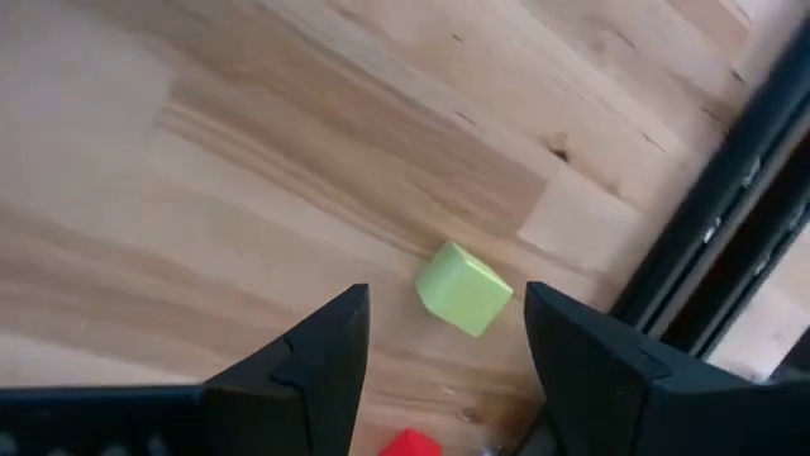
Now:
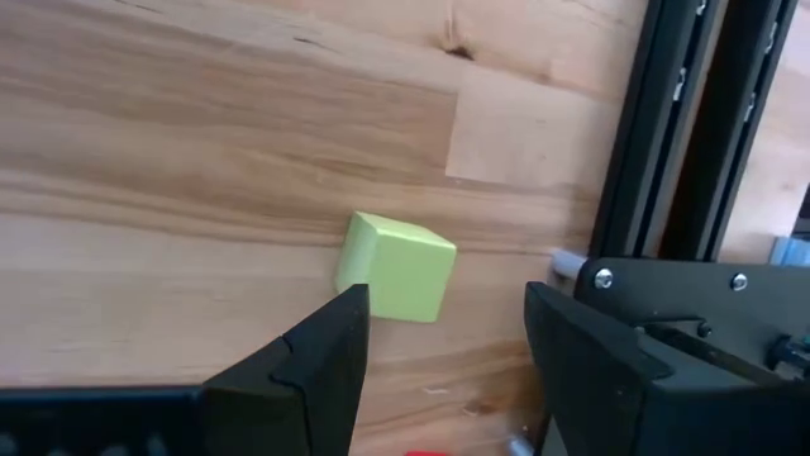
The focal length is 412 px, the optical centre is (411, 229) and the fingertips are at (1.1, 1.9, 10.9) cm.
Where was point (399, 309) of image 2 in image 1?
[459, 319]
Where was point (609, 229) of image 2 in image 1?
[622, 316]
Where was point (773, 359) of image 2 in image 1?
out of view
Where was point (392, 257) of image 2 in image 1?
[469, 282]
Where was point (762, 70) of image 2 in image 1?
[781, 240]
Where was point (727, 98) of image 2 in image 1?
[746, 252]
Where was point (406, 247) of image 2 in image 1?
[481, 279]
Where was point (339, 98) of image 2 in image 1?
[467, 158]
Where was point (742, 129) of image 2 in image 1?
[751, 279]
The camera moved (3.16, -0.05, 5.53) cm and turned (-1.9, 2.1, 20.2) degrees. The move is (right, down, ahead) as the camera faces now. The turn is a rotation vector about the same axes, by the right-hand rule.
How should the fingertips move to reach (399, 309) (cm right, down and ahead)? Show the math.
Same point in image 1: (459, 319)
Lens distortion: small
Corrected for the turn = (459, 319) rotated by (1.9, -2.1, -20.2) degrees = (469, 285)
Shift in x = 469 − 399 = 70 px
Pixels from centre = 469 − 411 = 58 px
Depth = (focal length × move right − pixels from centre × move ahead) / shift = (412 × 3.16 − 58 × 5.53) / 70 = (1301.92 − 320.74) / 70 = 981.18 / 70 = 14.0 cm
Right of the camera = (x − centre x) × depth / focal length = (399 − 411) × 14.0 / 412 = -0.4 cm
Down from the camera = (y − centre y) × depth / focal length = (309 − 229) × 14.0 / 412 = 2.7 cm
From the fingertips = (right, down, depth) − fingertips = (-0.4, 2.7, 14.0) − (1.1, 1.9, 10.9) = (-1.5, 0.8, 3.1) cm
Is that point where the fingertips would close? no
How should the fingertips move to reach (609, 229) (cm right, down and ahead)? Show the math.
Same point in image 1: (622, 316)
Lens distortion: small
Corrected for the turn = (622, 316) rotated by (1.9, -2.1, -20.2) degrees = (617, 227)
Shift in x = 617 − 609 = 8 px, too small to triangulate
Depth by eye ≈ 20.3 cm
Right of the camera = (x − centre x) × depth / focal length = (609 − 411) × 20.3 / 412 = 9.8 cm
Down from the camera = (y − centre y) × depth / focal length = (229 − 229) × 20.3 / 412 = 0.0 cm
From the fingertips = (right, down, depth) − fingertips = (9.8, 0.0, 20.3) − (1.1, 1.9, 10.9) = (8.7, -1.9, 9.4) cm
Is that point where the fingertips would close? no
